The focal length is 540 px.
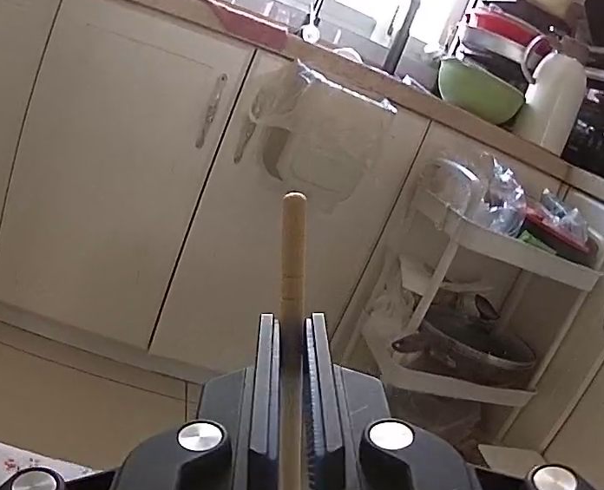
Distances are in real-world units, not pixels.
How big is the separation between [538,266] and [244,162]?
565mm

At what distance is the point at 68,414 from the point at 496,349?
817 mm

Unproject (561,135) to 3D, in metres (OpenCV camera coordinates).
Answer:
(0.611, -0.244, 1.127)

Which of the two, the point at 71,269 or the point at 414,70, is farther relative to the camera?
the point at 414,70

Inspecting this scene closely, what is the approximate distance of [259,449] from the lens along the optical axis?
80 millimetres

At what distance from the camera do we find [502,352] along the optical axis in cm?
94.2

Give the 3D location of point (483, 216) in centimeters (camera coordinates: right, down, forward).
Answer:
(29.3, -4.2, 82.6)

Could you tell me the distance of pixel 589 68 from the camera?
1.25 metres

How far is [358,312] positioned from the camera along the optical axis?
1.10 meters

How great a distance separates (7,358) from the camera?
0.96 meters

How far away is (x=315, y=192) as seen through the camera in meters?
0.91

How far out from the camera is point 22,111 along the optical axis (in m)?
0.87

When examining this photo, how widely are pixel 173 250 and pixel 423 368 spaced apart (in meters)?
0.52

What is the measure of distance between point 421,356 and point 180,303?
48.9 centimetres

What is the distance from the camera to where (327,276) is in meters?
1.09

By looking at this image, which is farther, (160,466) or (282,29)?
(282,29)

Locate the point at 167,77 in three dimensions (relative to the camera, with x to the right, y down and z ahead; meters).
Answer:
(-0.240, -0.295, 0.895)

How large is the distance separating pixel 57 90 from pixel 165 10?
0.24m

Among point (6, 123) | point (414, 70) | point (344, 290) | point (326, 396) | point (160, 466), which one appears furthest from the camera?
point (414, 70)

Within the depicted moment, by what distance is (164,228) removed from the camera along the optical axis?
100.1cm

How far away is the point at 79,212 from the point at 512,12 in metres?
1.16

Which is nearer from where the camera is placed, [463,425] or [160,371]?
[463,425]

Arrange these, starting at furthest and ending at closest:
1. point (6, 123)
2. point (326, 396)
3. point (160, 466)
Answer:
point (6, 123)
point (326, 396)
point (160, 466)
